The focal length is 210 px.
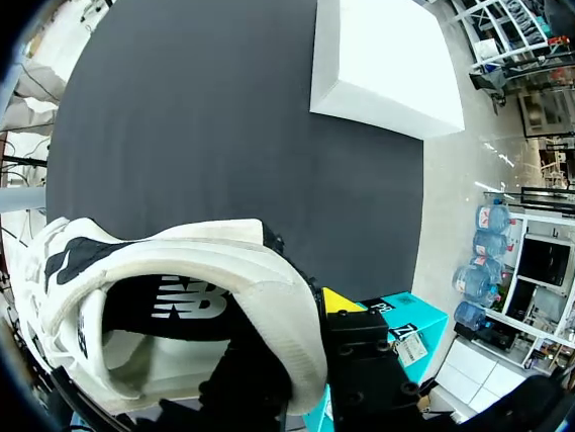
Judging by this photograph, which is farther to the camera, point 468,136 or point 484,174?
point 484,174

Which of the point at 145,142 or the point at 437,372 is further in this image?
the point at 437,372

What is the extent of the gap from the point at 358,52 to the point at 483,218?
2296 mm

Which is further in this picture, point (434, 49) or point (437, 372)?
point (437, 372)

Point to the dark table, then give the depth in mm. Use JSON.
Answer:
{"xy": [204, 94], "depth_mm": 332}

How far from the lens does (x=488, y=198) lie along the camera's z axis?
5.218ft

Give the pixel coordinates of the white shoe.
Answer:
(174,296)

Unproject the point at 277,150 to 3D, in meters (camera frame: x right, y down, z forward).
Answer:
(-0.020, -0.119, 0.373)

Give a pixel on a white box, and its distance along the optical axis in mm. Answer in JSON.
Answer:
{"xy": [381, 54], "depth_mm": 246}

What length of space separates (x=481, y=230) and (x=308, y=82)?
2365mm

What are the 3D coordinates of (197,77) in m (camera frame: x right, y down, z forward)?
(-0.184, -0.266, 0.324)

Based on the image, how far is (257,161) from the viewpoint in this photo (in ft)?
1.207

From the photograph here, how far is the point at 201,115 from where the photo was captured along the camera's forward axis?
0.337 metres

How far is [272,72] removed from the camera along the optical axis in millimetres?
352

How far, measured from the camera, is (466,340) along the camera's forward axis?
1639 mm

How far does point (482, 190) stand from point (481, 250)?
0.670 metres

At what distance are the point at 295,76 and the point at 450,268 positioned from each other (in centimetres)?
209.7

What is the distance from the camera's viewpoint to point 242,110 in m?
0.351

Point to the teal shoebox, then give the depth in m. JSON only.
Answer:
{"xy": [421, 312], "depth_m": 0.360}

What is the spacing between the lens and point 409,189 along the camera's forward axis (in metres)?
0.443

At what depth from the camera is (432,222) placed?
142.0 centimetres
